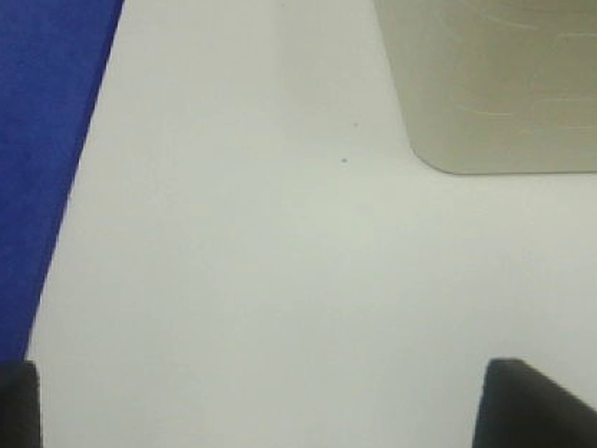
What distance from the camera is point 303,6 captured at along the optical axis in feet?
1.83

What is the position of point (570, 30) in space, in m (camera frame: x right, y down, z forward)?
(0.134, -0.095, 0.366)

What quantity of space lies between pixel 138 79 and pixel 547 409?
442 mm

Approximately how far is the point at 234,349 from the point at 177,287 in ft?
0.17

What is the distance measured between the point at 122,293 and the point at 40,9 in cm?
24.9

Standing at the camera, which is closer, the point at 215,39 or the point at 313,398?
the point at 313,398

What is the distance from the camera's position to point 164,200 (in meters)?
0.44

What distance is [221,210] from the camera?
1.449 feet

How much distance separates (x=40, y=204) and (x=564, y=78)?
0.31 meters

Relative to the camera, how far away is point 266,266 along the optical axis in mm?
421

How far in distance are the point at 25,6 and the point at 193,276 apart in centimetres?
26.1

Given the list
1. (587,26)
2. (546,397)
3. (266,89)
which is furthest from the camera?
(266,89)

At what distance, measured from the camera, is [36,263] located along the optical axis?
40.5cm

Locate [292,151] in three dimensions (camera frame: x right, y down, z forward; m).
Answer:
(-0.004, -0.048, 0.474)

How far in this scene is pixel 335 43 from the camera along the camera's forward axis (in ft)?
1.76

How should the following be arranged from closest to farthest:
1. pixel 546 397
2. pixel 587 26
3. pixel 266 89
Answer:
pixel 546 397, pixel 587 26, pixel 266 89

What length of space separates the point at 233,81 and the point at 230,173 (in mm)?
83

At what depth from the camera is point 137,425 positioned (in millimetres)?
360

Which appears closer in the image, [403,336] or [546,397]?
[546,397]

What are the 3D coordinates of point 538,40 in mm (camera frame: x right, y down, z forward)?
(120, -92, 371)

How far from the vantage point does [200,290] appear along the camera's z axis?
0.41 meters

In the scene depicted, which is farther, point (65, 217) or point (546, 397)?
point (65, 217)

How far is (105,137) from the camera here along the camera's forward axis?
0.47 meters
